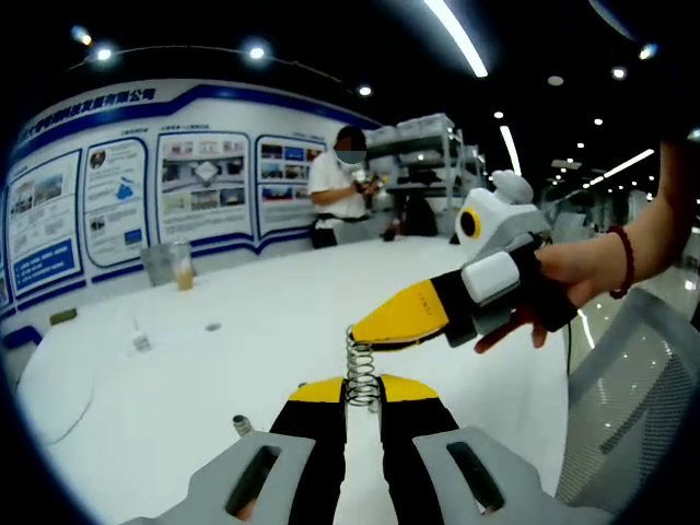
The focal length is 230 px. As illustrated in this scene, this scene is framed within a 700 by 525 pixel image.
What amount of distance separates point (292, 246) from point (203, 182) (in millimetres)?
1238

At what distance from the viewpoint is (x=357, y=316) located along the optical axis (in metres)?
0.47

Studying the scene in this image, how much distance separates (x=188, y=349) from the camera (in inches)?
12.89

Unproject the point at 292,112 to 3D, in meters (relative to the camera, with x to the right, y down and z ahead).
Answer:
(-0.736, -1.814, 2.189)

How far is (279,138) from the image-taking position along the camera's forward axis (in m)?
2.17

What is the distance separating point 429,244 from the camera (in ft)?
4.59

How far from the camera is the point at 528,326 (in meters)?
0.35

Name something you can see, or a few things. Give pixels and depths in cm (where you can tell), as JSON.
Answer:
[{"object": "person", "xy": [340, 187], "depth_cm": 158.0}, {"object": "small steel spring", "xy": [360, 366]}]

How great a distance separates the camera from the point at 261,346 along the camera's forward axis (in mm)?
365

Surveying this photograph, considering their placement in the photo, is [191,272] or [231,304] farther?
[191,272]

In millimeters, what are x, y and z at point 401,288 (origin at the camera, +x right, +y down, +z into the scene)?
(129, 57, 637)

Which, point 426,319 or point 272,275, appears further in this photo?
point 272,275

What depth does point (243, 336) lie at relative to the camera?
392 millimetres

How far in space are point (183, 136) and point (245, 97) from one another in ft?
2.59

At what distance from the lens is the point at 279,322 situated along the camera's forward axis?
45.5 centimetres

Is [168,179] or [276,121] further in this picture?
[276,121]

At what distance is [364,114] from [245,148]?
6.809 feet

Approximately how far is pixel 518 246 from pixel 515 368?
23.9 centimetres
